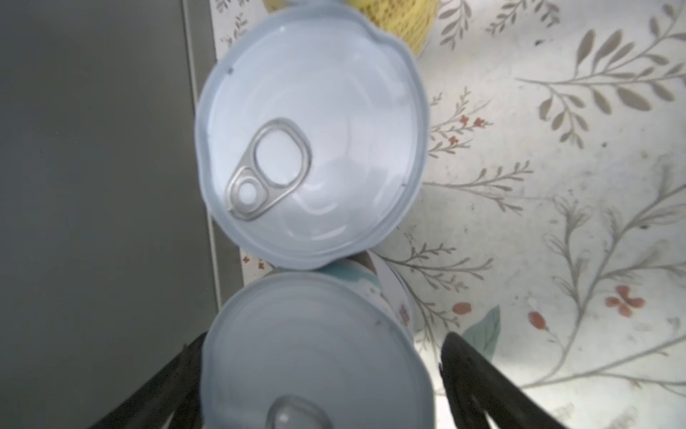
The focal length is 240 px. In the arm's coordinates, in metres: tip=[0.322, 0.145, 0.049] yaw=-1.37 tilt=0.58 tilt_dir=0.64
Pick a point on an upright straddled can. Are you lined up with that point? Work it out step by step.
Upright straddled can: pixel (315, 353)
Going straight down, the gripper lands at: (327, 346)
Gap right in the image ≈ 0.003 m
Gap up in the image ≈ 0.009 m, ignoring height (the point only appears below the landing spot because of the viewpoint)
Image right, in the arm's axes = (cos(yaw), sin(yaw)) = (cos(-1.37), sin(-1.37)) = (0.199, -0.980)
Image up, in the arm's axes = (-sin(yaw), cos(yaw)) = (0.980, 0.199)
Move = gap right · image right + gap up · image up = 0.003 · (0.199, -0.980) + 0.009 · (0.980, 0.199) = (0.009, -0.001) m
Target = tip + move = (0.322, 0.145) + (0.009, -0.001) = (0.331, 0.144) m
Distance to move = √(0.009² + (-0.001)²) = 0.009 m
Lined up (within 0.02 m)? 0.009 < 0.02, so yes
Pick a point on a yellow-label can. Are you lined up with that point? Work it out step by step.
Yellow-label can: pixel (401, 18)
Going straight down, the gripper lands at: (327, 346)
Gap right in the image ≈ 0.029 m
Gap up in the image ≈ 0.113 m
Image right, in the arm's axes = (cos(yaw), sin(yaw)) = (cos(-1.37), sin(-1.37)) = (0.199, -0.980)
Image up, in the arm's axes = (-sin(yaw), cos(yaw)) = (0.980, 0.199)
Move = gap right · image right + gap up · image up = 0.029 · (0.199, -0.980) + 0.113 · (0.980, 0.199) = (0.117, -0.006) m
Target = tip + move = (0.322, 0.145) + (0.117, -0.006) = (0.439, 0.139) m
Distance to move = √(0.117² + (-0.006)²) = 0.117 m
Lined up (within 0.02 m)? 0.117 ≥ 0.02, so no
